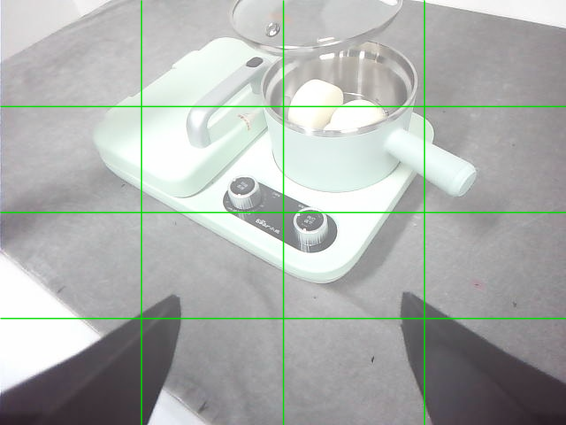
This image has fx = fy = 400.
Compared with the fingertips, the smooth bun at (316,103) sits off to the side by 27 millimetres right.
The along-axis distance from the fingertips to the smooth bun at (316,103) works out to 322 millimetres.
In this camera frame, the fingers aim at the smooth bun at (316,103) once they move up.
